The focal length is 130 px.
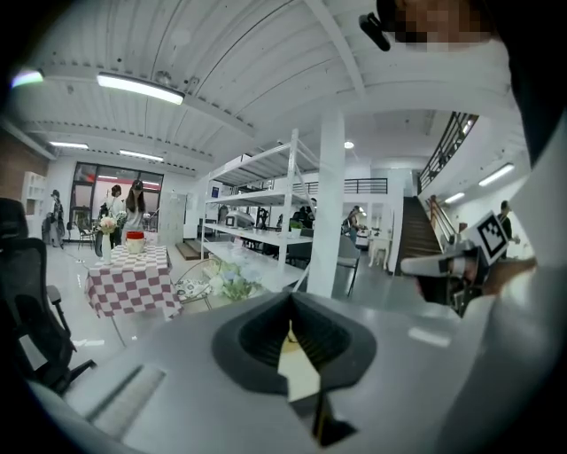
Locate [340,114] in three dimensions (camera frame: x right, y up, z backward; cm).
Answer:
(65.9, 138.9, -131.1)

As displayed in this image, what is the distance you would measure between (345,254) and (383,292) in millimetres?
1055

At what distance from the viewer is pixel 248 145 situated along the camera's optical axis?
8.091 feet

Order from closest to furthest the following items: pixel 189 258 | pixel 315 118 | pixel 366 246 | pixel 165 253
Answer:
1. pixel 165 253
2. pixel 315 118
3. pixel 189 258
4. pixel 366 246

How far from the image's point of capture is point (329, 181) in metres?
1.312

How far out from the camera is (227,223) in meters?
1.855

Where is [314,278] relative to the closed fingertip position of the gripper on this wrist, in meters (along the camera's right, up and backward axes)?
(0.284, -0.506, -1.246)

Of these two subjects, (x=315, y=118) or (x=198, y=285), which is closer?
(x=198, y=285)

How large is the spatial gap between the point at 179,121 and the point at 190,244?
354.2 centimetres

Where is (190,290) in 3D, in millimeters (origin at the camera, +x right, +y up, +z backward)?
(-912, -599, -1019)

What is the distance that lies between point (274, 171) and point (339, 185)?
2.988ft

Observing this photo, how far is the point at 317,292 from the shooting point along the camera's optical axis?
1346 millimetres

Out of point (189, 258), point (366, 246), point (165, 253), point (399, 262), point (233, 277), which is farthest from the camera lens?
point (366, 246)

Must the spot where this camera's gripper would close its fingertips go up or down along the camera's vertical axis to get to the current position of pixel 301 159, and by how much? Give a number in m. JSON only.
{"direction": "up", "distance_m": 0.767}

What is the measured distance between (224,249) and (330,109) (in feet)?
8.450

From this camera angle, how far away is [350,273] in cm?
253.4

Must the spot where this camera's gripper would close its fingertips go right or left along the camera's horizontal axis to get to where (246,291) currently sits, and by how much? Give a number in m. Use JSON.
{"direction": "left", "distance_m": 0.143}

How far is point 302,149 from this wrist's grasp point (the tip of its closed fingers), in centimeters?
144.5

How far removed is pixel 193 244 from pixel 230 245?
253.7 cm

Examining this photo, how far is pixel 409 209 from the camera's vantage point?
3.750 metres

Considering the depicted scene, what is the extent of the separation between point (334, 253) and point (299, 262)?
4.953ft

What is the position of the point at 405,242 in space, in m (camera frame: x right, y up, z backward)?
(2.443, -0.334, -2.239)

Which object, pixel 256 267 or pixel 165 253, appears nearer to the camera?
pixel 165 253

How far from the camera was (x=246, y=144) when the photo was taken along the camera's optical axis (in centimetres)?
248.3

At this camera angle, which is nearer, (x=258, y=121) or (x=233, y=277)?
(x=233, y=277)

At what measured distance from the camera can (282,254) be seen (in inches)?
41.41

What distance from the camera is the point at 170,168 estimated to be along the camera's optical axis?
3.504 metres
